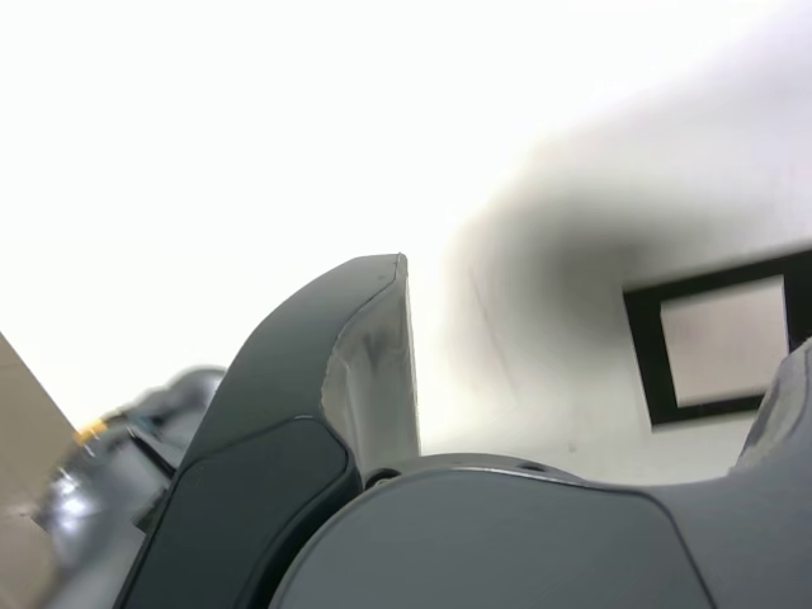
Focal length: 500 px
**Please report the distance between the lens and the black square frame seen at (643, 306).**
28.5 cm

